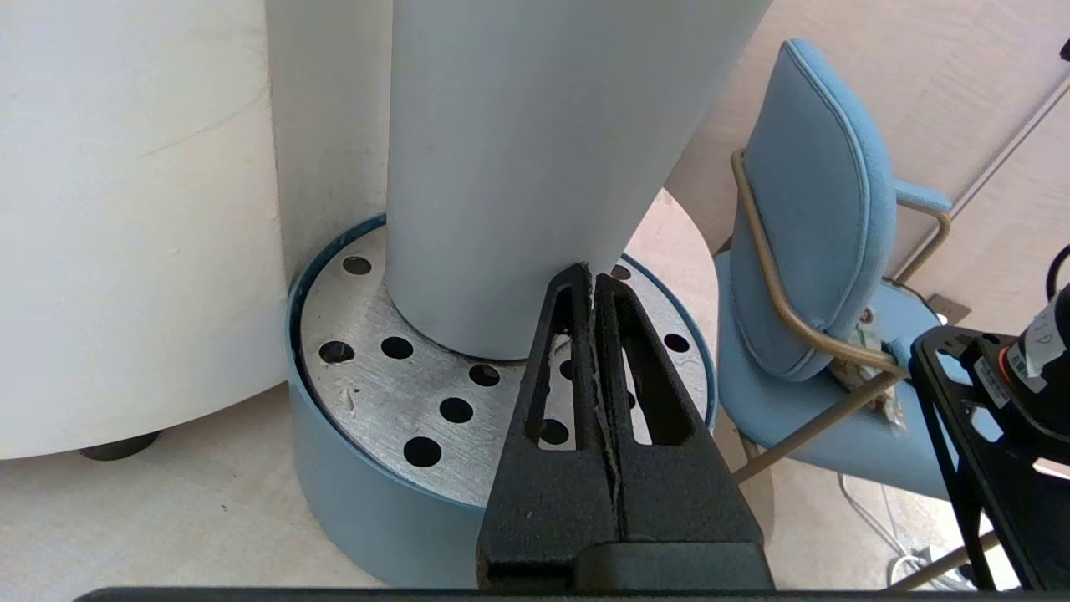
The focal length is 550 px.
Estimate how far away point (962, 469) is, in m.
0.334
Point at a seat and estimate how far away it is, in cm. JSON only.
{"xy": [800, 264], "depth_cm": 63.6}
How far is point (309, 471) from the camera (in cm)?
15.3
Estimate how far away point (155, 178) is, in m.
0.120
